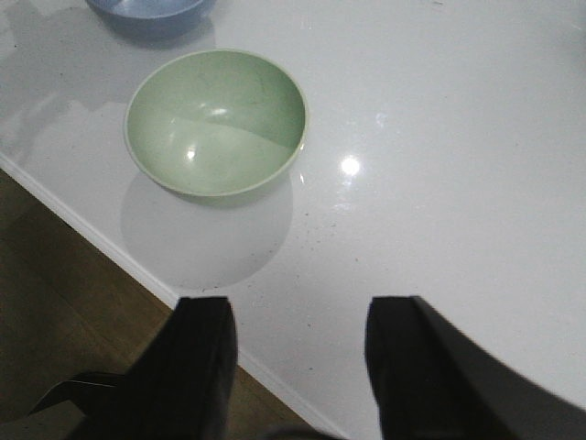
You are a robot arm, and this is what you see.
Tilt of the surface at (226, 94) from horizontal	56 deg
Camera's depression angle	64 deg
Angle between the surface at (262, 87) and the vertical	22 deg
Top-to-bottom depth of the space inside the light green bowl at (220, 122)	5.2 cm
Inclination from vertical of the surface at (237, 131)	73 deg
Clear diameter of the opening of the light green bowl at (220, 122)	12.2 cm
